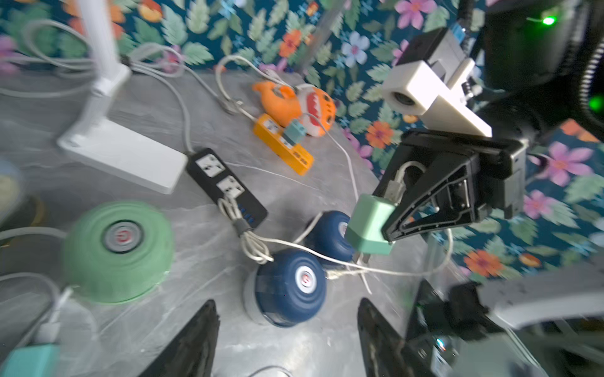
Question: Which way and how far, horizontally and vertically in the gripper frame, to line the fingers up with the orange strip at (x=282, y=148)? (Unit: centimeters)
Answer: 2.2cm to the left, then 5.5cm down

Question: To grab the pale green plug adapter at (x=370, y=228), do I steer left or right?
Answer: right

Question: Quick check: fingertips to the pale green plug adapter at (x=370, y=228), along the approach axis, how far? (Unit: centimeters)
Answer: 7.7cm

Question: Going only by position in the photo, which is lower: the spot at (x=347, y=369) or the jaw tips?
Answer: the spot at (x=347, y=369)

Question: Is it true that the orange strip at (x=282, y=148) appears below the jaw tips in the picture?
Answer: no

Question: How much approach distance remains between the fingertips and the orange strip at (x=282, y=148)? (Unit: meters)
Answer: 0.421m

